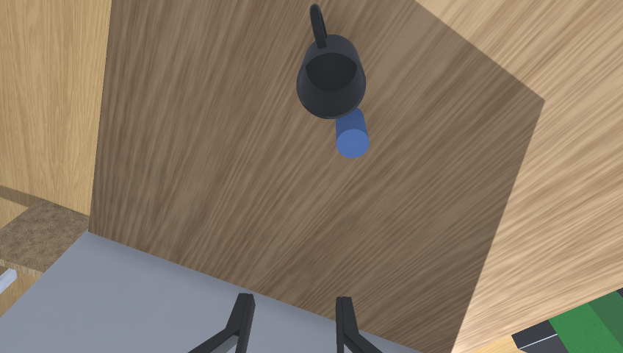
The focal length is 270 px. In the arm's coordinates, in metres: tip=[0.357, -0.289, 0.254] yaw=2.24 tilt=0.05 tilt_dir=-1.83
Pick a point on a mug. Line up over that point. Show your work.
Mug: at (330, 73)
Spot straight below the gripper: (316, 114)
Gap right in the picture ≈ 0.013 m
Gap up in the picture ≈ 0.021 m
Picture right, in the arm's axes = (cos(yaw), sin(yaw)) = (cos(2.24), sin(2.24)) = (-0.620, 0.784)
Picture up, in the arm's axes = (-sin(yaw), cos(yaw)) = (-0.784, -0.620)
Move = gap right × picture right + gap up × picture up = 0.013 × (-0.620, 0.784) + 0.021 × (-0.784, -0.620) = (-0.025, -0.003) m
Goal = tip + move = (0.357, -0.289) + (-0.025, -0.003) = (0.332, -0.292) m
Distance to move = √((-0.025)² + (-0.003)²) = 0.025 m
Lined up already (within 0.02 m)? 0.025 ≥ 0.02, so no
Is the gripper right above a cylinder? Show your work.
Cylinder: at (352, 134)
Spot straight below the gripper: (316, 114)
Gap right in the picture ≈ 0.042 m
Gap up in the picture ≈ -0.031 m
Picture right, in the arm's axes = (cos(yaw), sin(yaw)) = (cos(2.24), sin(2.24)) = (-0.620, 0.784)
Picture up, in the arm's axes = (-sin(yaw), cos(yaw)) = (-0.784, -0.620)
Move = gap right × picture right + gap up × picture up = 0.042 × (-0.620, 0.784) + (-0.031) × (-0.784, -0.620) = (-0.002, 0.052) m
Goal = tip + move = (0.357, -0.289) + (-0.002, 0.052) = (0.355, -0.237) m
Distance to move = √((-0.002)² + 0.052²) = 0.052 m
Lined up (within 0.02 m)? 0.052 ≥ 0.02, so no
